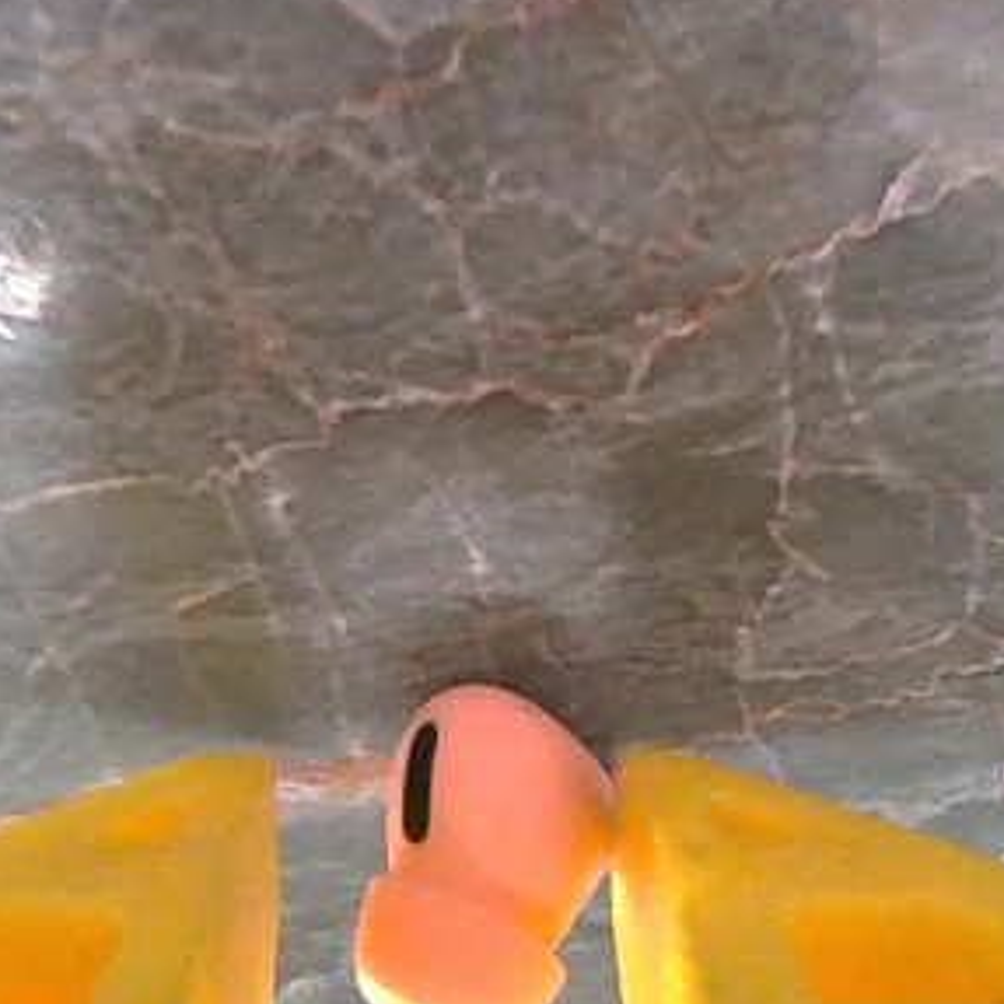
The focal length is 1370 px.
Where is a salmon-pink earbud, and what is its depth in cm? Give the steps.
Position in the image: (484, 855)
Endpoints: (386, 852), (588, 892)
Apparent size = √((588 - 386)² + (892 - 852)²) = 206 px
Real size ≈ 1.4 cm
Depth = focal length × real size / apparent size = 1370 × 1.4 / 206 = 9.3 cm
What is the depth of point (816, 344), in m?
0.084
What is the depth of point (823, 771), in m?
0.101
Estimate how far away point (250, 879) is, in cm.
8.1
